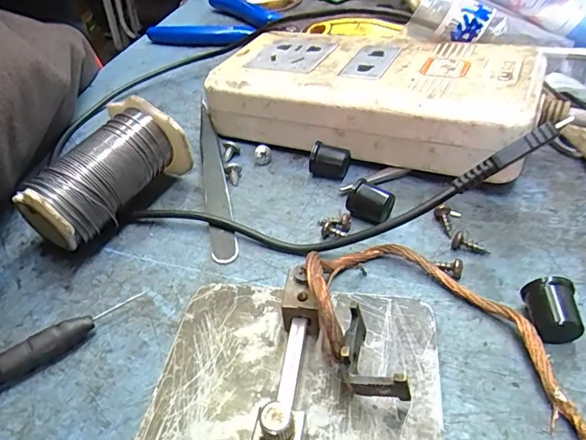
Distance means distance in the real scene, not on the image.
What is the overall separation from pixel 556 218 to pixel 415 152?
0.192 feet

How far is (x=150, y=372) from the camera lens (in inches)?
5.51

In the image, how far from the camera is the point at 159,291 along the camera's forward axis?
0.164 meters

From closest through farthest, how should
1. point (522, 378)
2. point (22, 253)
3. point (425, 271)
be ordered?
1. point (522, 378)
2. point (425, 271)
3. point (22, 253)

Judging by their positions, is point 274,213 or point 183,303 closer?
point 183,303

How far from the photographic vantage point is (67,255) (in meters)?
0.179

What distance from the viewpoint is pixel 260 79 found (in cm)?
21.1

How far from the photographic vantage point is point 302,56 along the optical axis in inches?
8.64

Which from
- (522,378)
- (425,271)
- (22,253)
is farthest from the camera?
(22,253)

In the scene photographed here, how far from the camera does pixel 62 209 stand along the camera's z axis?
0.518ft

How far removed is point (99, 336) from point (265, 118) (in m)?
0.118

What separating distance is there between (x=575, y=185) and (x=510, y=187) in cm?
2.6

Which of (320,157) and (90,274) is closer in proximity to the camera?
(90,274)

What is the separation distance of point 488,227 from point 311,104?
0.087 meters

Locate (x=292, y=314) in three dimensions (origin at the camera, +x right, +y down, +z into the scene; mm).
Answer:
(0, 28, 133)

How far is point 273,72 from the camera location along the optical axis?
0.211 metres

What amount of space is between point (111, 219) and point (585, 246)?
176mm

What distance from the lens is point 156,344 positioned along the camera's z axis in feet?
0.483

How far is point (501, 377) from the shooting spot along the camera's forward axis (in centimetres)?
12.9

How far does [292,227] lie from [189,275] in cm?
4.4

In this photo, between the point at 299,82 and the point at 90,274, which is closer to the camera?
the point at 90,274

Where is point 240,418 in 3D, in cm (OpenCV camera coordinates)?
(-1.4, 5.3, 12.2)

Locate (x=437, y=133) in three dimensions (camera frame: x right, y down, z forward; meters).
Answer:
(0.056, -0.033, 0.175)
